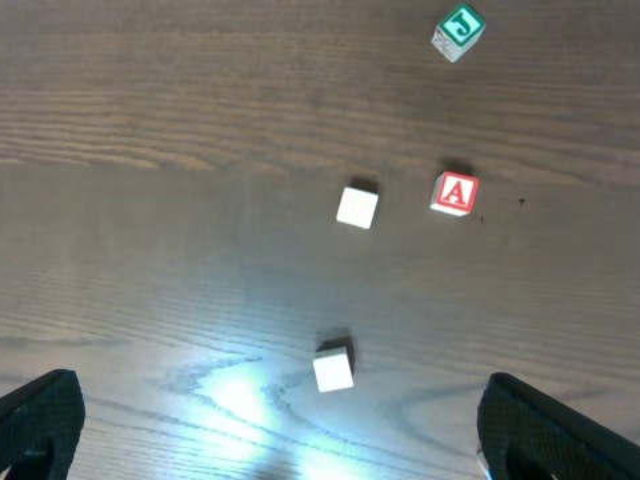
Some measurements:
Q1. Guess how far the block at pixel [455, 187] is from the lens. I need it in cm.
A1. Approximately 37.0 centimeters

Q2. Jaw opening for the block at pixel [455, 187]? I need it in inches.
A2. Approximately 1.3 inches

